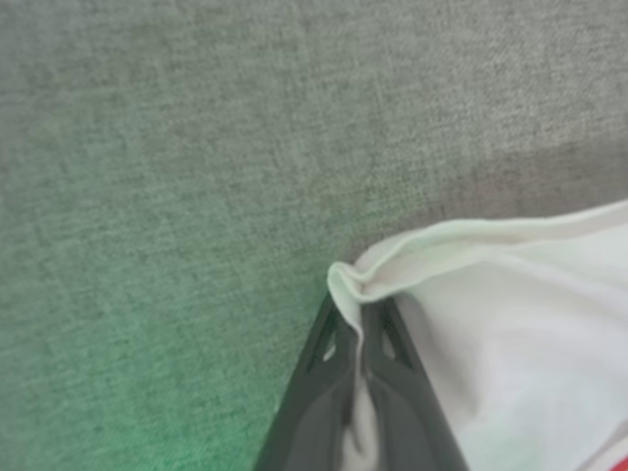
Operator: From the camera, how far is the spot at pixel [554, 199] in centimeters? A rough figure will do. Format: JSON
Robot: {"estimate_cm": 10}
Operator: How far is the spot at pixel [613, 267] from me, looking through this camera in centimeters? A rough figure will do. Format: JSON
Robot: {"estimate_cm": 9}
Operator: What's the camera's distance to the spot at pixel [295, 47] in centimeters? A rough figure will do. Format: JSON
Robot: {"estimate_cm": 9}
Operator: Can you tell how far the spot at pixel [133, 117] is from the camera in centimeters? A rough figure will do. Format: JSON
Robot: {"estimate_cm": 10}
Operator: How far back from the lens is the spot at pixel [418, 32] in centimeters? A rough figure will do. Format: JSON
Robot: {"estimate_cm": 9}
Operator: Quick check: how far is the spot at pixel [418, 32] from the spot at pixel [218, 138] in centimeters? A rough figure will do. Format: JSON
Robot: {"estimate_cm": 5}
